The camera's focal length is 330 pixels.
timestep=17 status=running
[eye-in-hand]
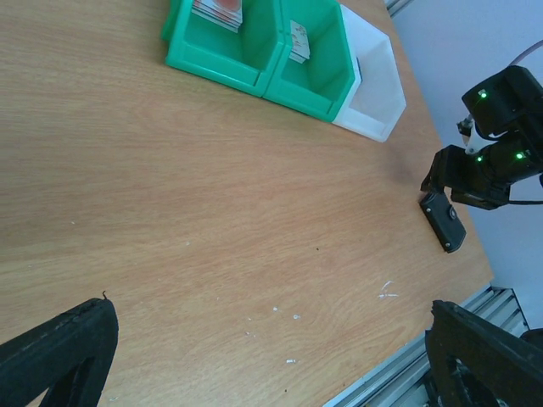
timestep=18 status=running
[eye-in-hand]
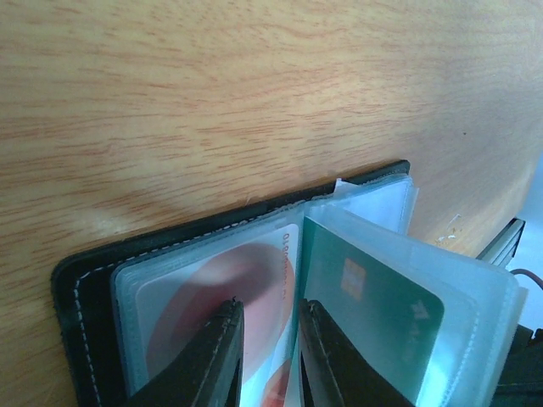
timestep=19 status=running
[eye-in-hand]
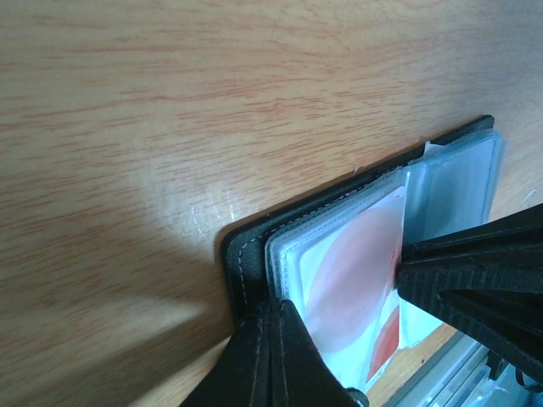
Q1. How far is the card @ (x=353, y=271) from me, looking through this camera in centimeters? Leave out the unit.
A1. 11.0

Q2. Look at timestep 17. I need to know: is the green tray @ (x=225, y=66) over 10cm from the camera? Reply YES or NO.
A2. YES.

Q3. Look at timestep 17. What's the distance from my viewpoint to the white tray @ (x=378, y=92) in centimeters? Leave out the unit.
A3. 54.9

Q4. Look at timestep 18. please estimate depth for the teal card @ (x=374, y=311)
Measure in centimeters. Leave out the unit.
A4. 8.9

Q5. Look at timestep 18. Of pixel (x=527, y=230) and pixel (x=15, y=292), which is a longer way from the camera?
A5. pixel (x=527, y=230)

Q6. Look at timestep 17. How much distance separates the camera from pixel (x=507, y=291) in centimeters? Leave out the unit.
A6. 69.7

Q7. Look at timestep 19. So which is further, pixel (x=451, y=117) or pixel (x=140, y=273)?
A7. pixel (x=451, y=117)

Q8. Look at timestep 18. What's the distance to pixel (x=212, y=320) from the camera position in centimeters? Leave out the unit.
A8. 7.9

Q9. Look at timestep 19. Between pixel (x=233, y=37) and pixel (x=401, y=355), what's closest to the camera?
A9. pixel (x=233, y=37)

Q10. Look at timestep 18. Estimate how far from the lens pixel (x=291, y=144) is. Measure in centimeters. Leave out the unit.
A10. 10.6

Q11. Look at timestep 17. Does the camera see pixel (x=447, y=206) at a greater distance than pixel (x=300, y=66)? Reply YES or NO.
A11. YES.

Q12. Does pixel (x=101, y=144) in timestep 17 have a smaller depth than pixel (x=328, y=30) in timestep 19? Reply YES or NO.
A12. NO.

